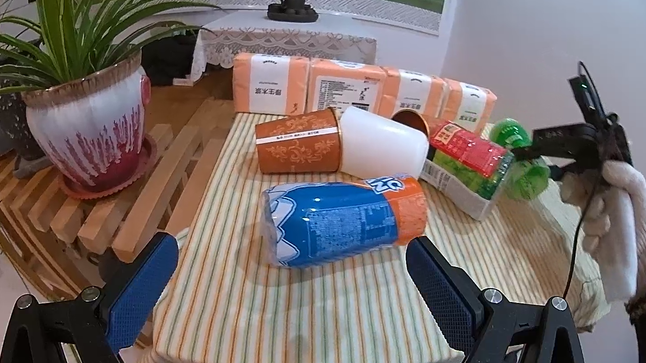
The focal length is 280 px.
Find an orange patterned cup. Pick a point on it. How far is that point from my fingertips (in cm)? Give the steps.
Where the fingertips would meet: pixel (292, 224), depth ≈ 13.1 cm
Orange patterned cup: pixel (299, 144), depth ≈ 28.0 cm
Ahead = object depth − fingertip depth = 28.0 − 13.1 = 14.9 cm
Right of the fingertips ≈ 0.7 cm
Down from the fingertips ≈ -4.3 cm
Distance = √(ahead² + right² + down²) = √(14.9² + 0.7² + (-4.3)²) = 15.5 cm
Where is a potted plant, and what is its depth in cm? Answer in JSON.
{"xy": [85, 89], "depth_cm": 19.8}
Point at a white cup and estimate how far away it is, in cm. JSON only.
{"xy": [377, 146], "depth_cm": 27.1}
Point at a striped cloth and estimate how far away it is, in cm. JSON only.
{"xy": [349, 324], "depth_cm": 17.5}
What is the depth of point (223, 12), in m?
1.591
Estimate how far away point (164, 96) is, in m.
1.194
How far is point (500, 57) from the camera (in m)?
1.086
